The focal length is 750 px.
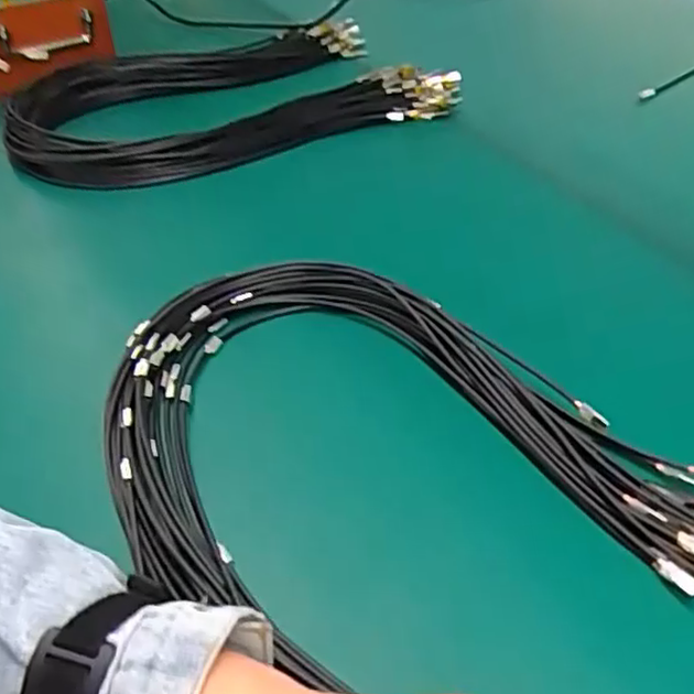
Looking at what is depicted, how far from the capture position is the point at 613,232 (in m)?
1.024

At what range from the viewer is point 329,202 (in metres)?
1.002

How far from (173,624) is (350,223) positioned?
78.8 centimetres

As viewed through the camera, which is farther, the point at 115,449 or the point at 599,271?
the point at 599,271

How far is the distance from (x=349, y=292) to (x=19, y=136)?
1.485ft

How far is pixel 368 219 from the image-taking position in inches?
40.46

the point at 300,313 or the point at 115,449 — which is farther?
the point at 300,313

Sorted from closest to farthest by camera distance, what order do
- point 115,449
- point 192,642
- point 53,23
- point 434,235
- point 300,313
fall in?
point 192,642 < point 115,449 < point 300,313 < point 53,23 < point 434,235

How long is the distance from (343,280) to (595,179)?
20.46 inches

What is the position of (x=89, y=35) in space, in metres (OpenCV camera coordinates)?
(-0.316, -0.382, 0.918)

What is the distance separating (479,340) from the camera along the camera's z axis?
20.30 inches

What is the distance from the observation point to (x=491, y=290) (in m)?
1.134

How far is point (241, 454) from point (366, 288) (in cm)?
15.3

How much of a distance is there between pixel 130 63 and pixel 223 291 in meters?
0.463

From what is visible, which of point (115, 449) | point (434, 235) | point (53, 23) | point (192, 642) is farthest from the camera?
point (434, 235)

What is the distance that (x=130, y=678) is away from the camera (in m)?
0.288

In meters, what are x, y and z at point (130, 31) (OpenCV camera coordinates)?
(-0.338, -0.493, 1.168)

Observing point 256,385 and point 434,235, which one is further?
point 434,235

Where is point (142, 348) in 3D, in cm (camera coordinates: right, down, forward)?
(-14.4, 0.1, 52.6)

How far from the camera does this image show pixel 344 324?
0.575m

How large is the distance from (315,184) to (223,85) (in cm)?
16.7

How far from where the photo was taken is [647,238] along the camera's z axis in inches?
40.44

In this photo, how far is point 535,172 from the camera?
3.023ft
